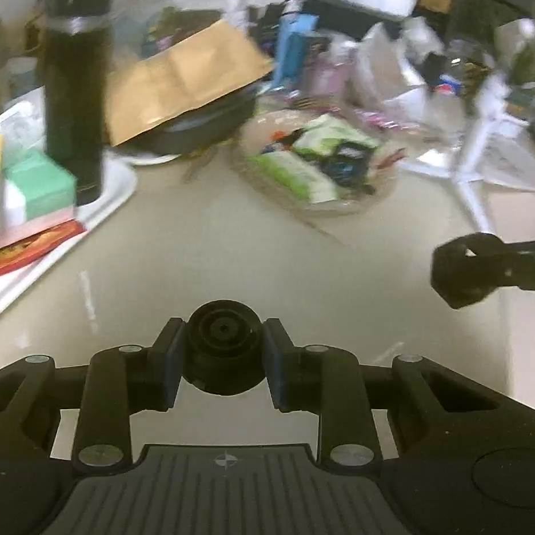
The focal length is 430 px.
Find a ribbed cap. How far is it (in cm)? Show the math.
Location: (223, 346)
Edges: (223, 300), (223, 395)
Size in the image = 395 - 300 = 95 px
Real size ≈ 3.2 cm
Depth = focal length × real size / size in the image = 430 × 3.2 / 95 = 14.5 cm
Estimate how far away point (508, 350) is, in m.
0.367
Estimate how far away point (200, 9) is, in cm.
64.2
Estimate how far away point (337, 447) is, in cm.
6.3
